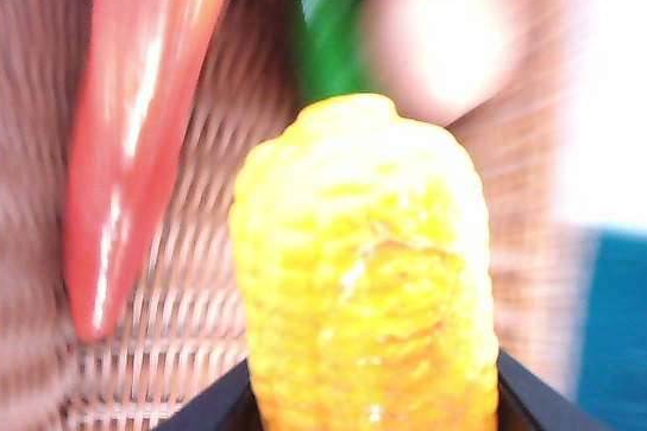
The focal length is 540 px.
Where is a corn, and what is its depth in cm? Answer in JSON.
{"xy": [368, 318], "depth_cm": 7.8}
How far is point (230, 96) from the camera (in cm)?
20.2
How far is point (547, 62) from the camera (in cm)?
20.9
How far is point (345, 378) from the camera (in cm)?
7.9
